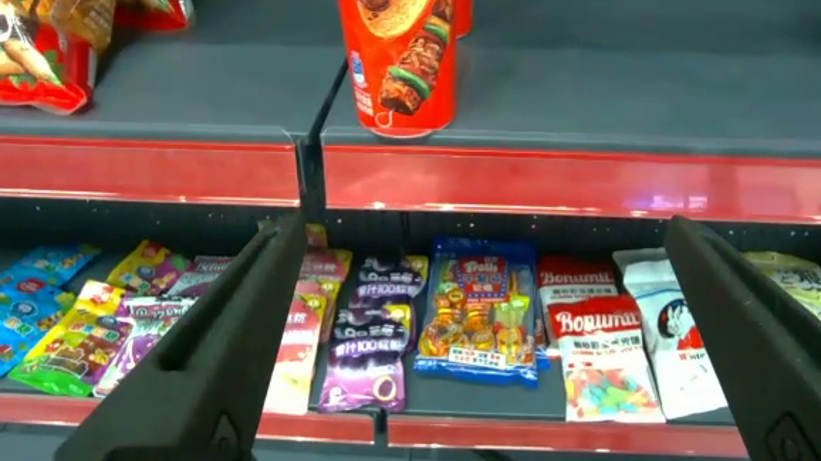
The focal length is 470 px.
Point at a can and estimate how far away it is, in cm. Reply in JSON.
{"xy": [395, 17], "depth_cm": 24.2}
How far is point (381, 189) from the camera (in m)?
0.296
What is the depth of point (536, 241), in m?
0.754
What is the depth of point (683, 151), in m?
0.291
